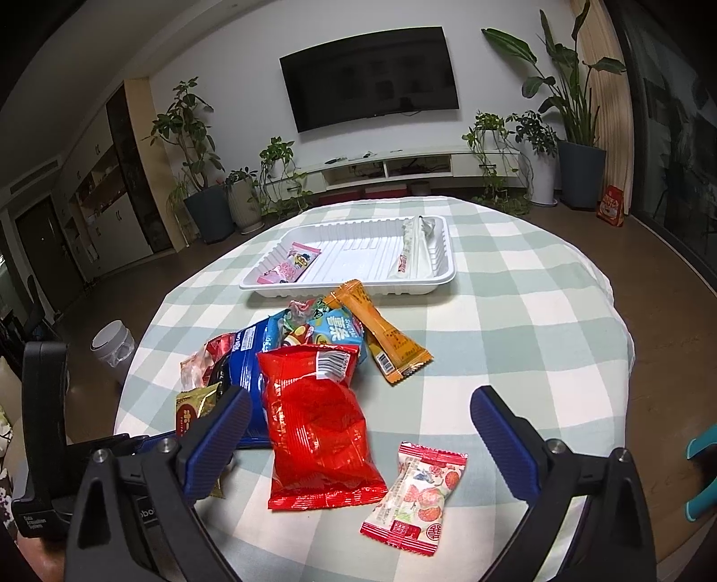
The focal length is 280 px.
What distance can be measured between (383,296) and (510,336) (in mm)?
149

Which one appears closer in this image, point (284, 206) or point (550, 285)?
point (550, 285)

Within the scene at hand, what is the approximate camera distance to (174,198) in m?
2.33

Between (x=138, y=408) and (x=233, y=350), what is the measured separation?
0.597ft

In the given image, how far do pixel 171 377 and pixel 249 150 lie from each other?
2569 millimetres

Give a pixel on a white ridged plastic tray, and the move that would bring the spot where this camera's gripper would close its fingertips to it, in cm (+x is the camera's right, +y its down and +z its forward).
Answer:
(359,255), offset (-0.2, -12.0, 28.0)

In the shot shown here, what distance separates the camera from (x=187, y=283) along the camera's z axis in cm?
48.7

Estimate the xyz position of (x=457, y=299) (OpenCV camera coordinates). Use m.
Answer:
(0.106, -0.012, 0.286)

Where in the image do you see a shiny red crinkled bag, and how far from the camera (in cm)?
[321, 430], 15.9 cm

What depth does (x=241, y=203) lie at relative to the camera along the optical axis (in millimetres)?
2152

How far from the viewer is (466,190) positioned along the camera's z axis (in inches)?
81.54

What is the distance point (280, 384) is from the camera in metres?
0.17

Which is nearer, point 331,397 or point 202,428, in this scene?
point 202,428

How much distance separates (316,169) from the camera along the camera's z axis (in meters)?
2.00

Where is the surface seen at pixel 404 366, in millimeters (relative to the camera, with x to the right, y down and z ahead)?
(37, 46, 222)

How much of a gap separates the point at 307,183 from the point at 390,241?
1.92m

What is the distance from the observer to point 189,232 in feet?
8.60

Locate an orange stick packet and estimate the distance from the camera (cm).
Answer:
(381, 334), 23.8 cm

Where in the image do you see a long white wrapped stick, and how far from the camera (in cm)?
(412, 251), 33.3 cm

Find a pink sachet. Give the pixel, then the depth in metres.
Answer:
(291, 269), 0.392 metres

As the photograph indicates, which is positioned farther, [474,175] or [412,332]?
[474,175]

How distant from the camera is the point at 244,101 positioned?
1.83 meters
